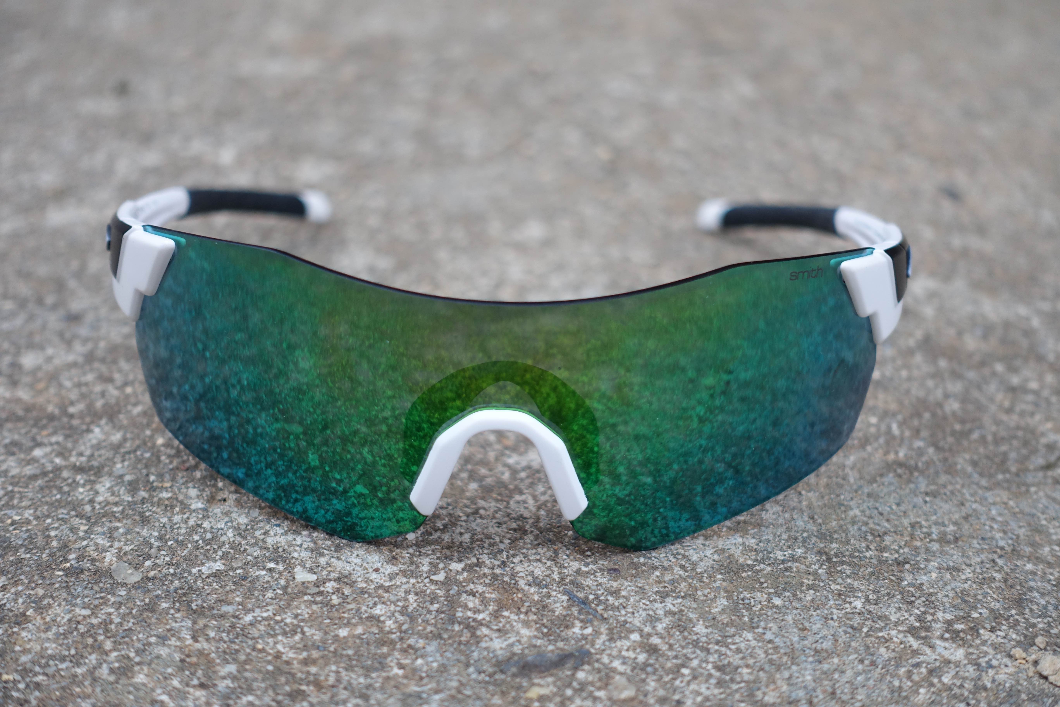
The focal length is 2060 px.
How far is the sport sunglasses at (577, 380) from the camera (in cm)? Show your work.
Endpoints: (113, 294), (901, 315)
Actual size ~ 15.2 cm
Size in pixels = sqrt((901 - 113)**2 + (315 - 294)**2) = 788 px
Distance = focal length * actual size / size in pixels = 2060 * 15.2 / 788 = 39.7 cm
